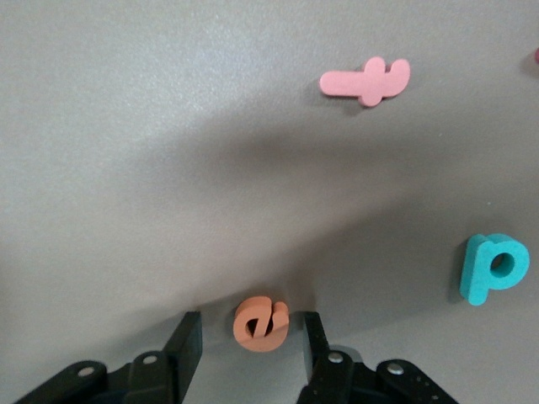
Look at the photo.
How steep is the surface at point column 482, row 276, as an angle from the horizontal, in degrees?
1 deg.
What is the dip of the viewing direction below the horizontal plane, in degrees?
76 deg.
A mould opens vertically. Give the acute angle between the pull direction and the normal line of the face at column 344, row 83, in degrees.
4 deg.
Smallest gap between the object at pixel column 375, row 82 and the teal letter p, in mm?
72 millimetres.
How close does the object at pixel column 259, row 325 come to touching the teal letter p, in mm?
79 millimetres.
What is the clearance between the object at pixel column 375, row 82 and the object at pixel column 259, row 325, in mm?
91 millimetres.
